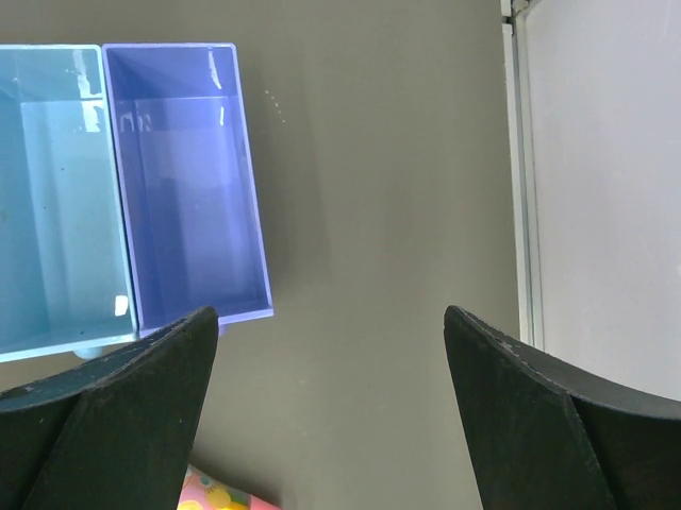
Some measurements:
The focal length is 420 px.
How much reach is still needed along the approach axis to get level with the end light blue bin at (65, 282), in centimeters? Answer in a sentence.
The forward offset of the end light blue bin at (65, 282) from the gripper's fingertips along the tool axis is 9.1cm.
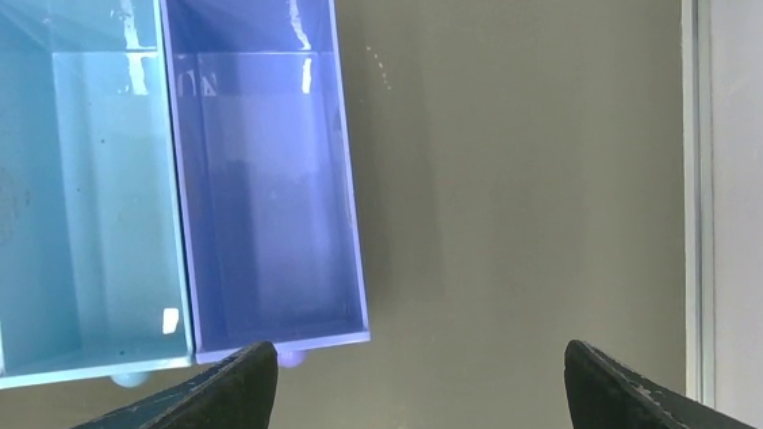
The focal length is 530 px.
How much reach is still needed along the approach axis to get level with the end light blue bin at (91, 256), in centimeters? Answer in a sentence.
The forward offset of the end light blue bin at (91, 256) from the gripper's fingertips along the tool axis is 11.1cm.
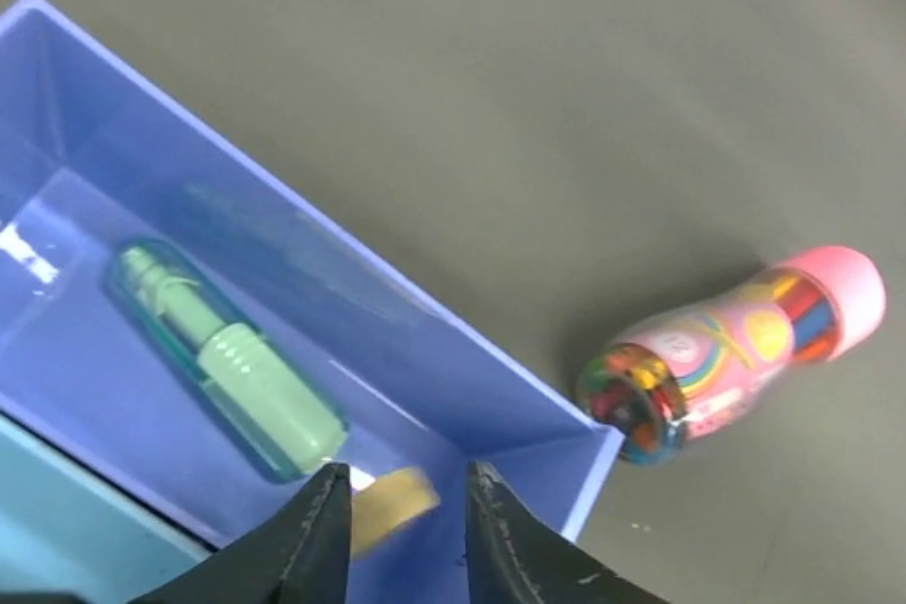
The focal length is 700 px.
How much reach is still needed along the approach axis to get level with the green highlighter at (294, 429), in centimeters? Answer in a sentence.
The forward offset of the green highlighter at (294, 429) from the gripper's fingertips along the tool axis is 4.0cm.
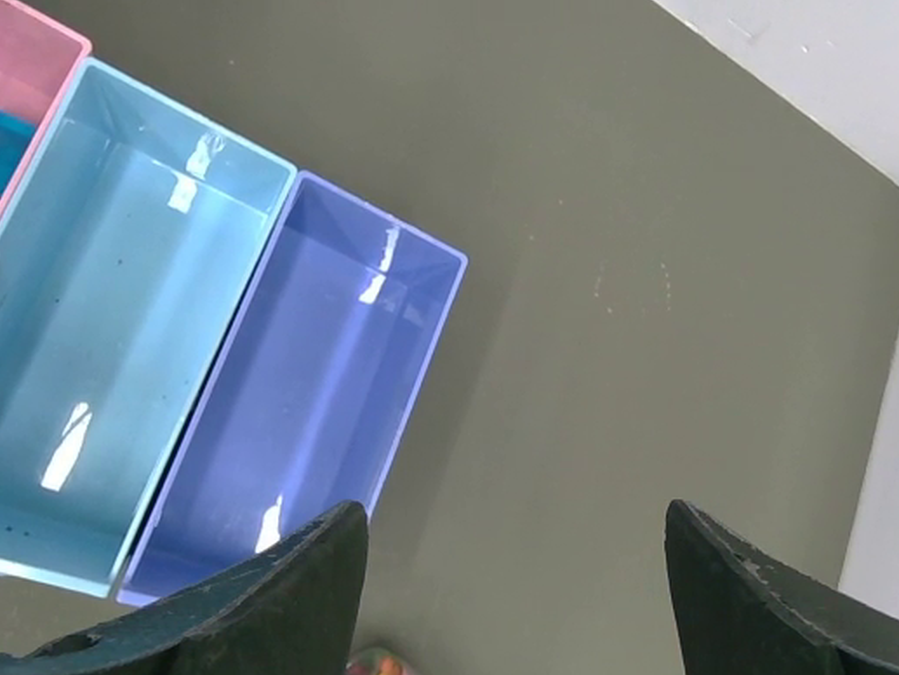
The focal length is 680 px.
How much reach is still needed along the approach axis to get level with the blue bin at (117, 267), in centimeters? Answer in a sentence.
The forward offset of the blue bin at (117, 267) from the gripper's fingertips along the tool axis is 15.6cm.
